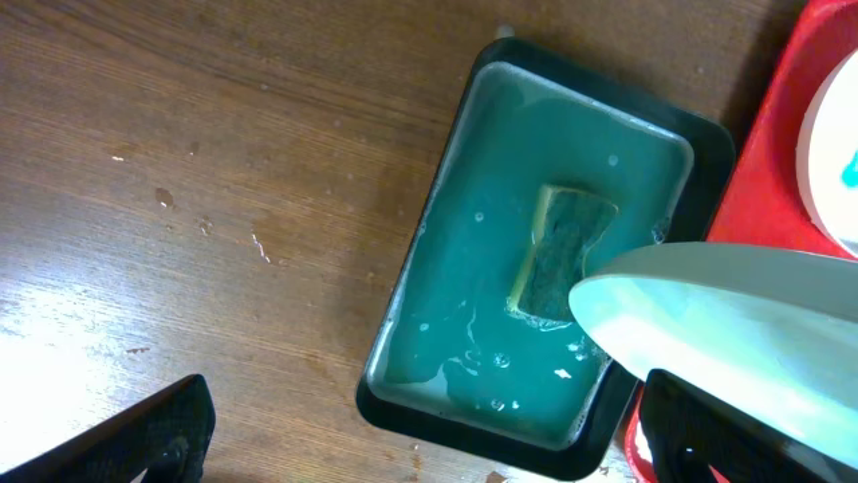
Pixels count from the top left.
TCP to the green basin at (443, 230) along tool axis: 217 mm
the sponge at (561, 255) forward separation from the fingertips along the tool axis: 204 mm
the sponge at (561, 255) side relative to gripper (left/right): right
gripper lateral delta to the green basin at (443, 230): right: 9 mm
